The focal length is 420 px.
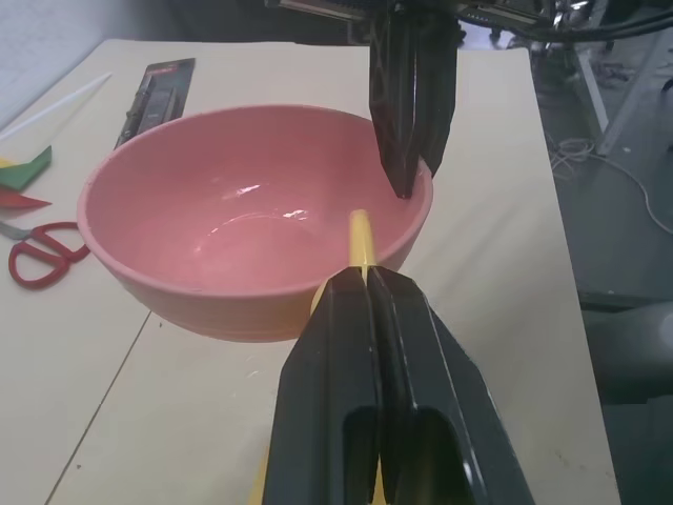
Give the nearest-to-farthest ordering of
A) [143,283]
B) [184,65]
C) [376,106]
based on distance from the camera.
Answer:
[143,283], [376,106], [184,65]

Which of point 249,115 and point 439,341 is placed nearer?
point 439,341

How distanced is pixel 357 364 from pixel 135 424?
29.5 cm

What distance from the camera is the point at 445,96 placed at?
0.509ft

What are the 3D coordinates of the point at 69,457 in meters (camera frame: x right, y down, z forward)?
(-0.185, 0.141, 0.285)

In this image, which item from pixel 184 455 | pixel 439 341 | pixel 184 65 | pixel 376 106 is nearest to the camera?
pixel 439 341

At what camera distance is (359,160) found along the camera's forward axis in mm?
195

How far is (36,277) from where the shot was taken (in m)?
0.395

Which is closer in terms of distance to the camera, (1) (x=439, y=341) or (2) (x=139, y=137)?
(1) (x=439, y=341)

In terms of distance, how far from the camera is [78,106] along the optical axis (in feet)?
1.982

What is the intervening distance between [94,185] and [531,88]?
55.9 centimetres

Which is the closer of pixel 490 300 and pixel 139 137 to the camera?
pixel 139 137

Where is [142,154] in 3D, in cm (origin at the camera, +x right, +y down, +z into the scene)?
(-8.5, -4.4, 18.1)

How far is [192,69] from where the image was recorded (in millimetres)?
641

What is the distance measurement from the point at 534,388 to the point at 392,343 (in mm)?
272

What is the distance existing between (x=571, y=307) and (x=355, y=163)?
23.7cm

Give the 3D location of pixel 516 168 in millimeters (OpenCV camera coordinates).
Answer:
(195, -93, 448)

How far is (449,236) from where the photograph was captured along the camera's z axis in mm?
396

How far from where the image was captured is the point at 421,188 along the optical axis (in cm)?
15.4

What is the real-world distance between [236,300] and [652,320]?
476 millimetres

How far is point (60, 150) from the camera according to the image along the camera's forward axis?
20.91 inches

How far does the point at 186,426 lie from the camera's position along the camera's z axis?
0.292 m

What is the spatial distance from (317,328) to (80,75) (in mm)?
792
